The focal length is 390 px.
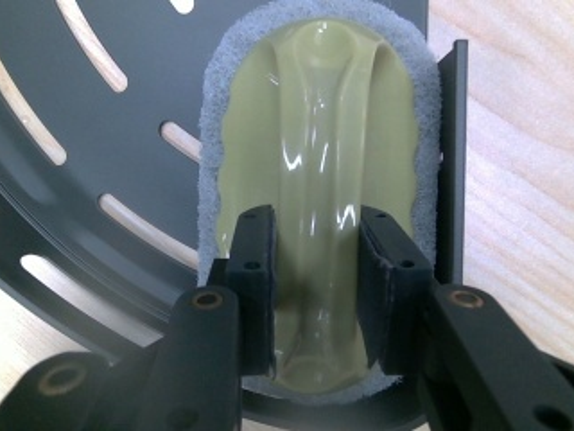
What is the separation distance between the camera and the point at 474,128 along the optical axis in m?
0.151

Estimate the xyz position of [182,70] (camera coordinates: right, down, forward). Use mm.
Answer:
(-41, -57, 153)

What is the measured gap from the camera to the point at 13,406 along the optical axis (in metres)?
0.050

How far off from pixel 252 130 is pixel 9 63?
4.86 inches

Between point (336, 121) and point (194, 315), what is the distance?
5.3 cm

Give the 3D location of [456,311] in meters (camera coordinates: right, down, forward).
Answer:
(0.029, 0.016, 0.067)

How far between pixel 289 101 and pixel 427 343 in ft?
0.195

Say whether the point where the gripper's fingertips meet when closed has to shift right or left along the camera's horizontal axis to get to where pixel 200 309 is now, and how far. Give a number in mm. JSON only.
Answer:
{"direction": "left", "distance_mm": 21}

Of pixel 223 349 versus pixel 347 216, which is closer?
pixel 223 349

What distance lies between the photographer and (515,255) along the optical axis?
0.514 ft

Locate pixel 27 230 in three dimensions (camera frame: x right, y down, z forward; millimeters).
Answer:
(-107, 6, 158)

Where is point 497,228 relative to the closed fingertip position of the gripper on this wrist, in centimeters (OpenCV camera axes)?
(7.7, -0.1, 4.3)

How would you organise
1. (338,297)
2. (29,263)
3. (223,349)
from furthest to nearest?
(29,263)
(338,297)
(223,349)

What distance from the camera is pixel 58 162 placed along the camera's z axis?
0.160 metres

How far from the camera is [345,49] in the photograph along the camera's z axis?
93 mm

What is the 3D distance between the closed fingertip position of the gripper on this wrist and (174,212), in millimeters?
72

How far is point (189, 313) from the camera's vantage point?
0.066 metres

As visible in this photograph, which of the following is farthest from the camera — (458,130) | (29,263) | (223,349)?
(29,263)

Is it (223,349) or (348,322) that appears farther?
(348,322)

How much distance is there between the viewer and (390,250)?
81 millimetres

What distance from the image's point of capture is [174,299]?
16.5 centimetres

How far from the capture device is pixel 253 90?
101 millimetres

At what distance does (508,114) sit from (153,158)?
140 mm

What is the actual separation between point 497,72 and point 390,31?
2.53 inches

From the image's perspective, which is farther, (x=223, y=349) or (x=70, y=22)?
(x=70, y=22)

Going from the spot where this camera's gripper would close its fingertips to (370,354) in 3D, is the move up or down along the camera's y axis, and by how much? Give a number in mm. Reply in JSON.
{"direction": "down", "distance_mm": 24}
